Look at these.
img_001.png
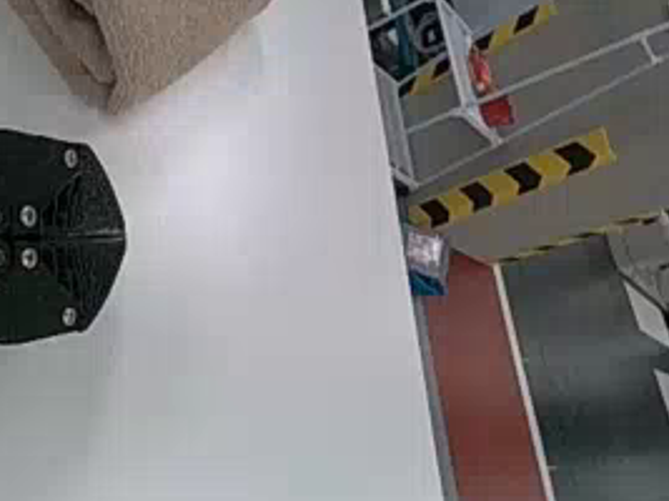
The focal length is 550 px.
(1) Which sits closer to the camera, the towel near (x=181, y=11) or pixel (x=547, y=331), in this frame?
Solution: Of the towel near (x=181, y=11) and pixel (x=547, y=331), the camera is closer to the towel near (x=181, y=11).
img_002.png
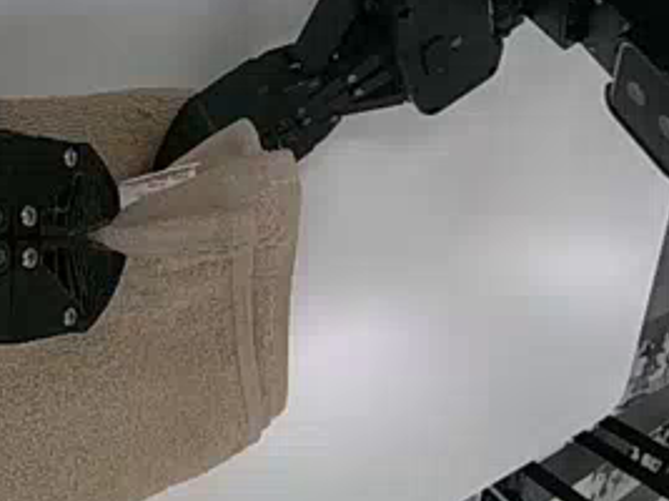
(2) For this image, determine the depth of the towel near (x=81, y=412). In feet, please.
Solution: From where the picture was taken, the towel near (x=81, y=412) is about 0.8 feet away.
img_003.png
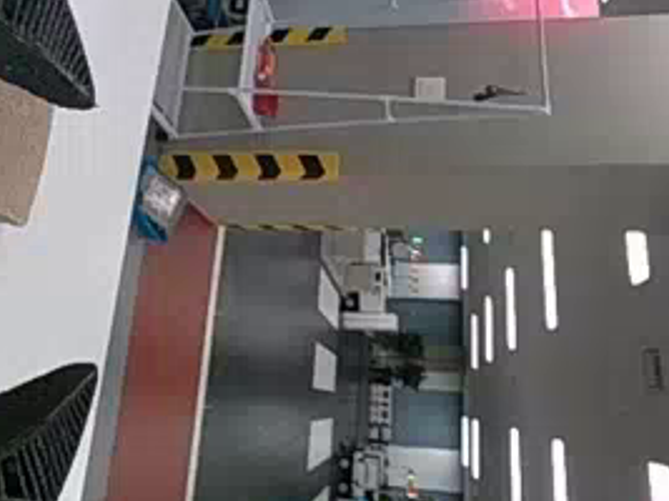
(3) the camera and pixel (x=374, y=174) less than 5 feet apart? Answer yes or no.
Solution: No
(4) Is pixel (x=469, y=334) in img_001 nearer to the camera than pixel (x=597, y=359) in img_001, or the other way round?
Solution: Out of pixel (x=597, y=359) in img_001 and pixel (x=469, y=334) in img_001, closest to the camera is pixel (x=469, y=334) in img_001.
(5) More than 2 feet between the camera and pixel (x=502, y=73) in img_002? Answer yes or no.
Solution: No
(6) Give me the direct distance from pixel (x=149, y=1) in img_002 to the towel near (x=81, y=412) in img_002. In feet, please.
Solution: Measured in 3D, the distance from pixel (x=149, y=1) in img_002 to the towel near (x=81, y=412) in img_002 is 0.7 feet.
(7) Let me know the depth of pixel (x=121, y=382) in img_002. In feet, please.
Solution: Pixel (x=121, y=382) in img_002 has a depth from the camera of 0.9 feet.
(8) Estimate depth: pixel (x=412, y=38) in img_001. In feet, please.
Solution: Pixel (x=412, y=38) in img_001 lies at roughly 8.4 feet from the camera.
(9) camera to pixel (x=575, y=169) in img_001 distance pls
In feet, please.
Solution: Pixel (x=575, y=169) in img_001 appears at a camera distance of 6.5 feet.
